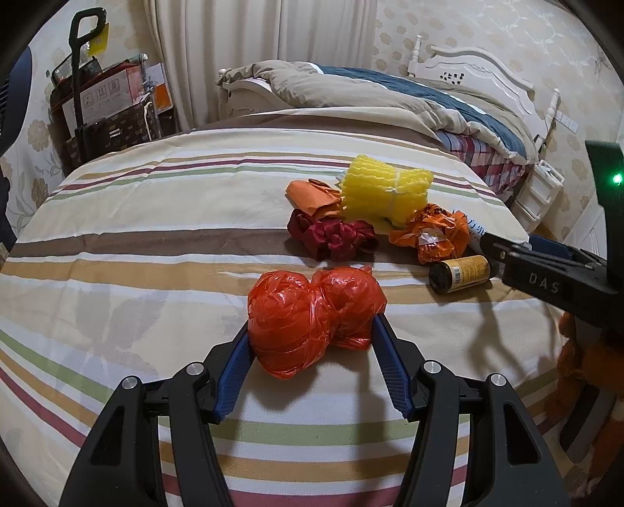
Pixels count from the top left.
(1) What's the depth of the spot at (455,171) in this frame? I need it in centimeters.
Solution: 30.5 cm
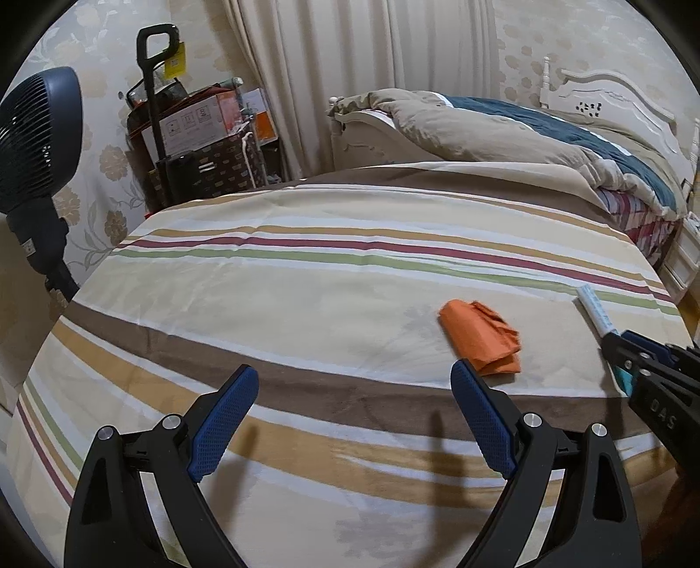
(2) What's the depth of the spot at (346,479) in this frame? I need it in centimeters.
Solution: 10.4 cm
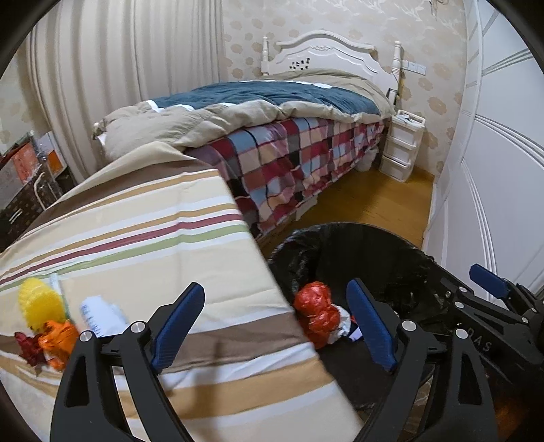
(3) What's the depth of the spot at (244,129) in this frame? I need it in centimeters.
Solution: 50.1 cm
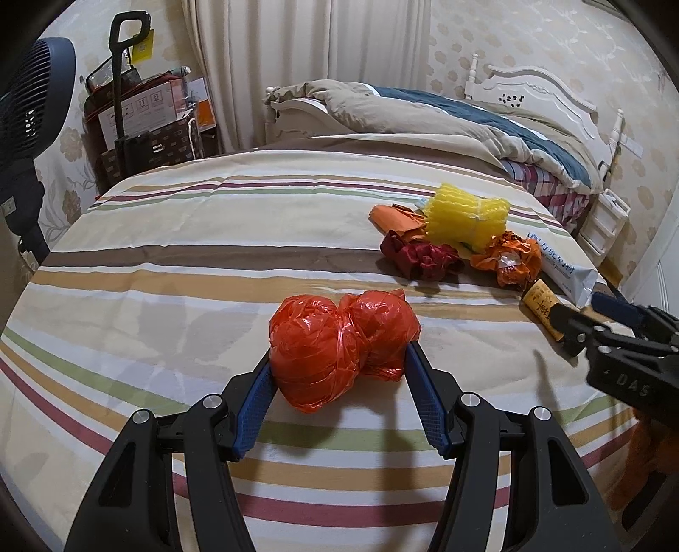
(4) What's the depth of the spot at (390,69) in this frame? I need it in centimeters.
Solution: 168.6 cm
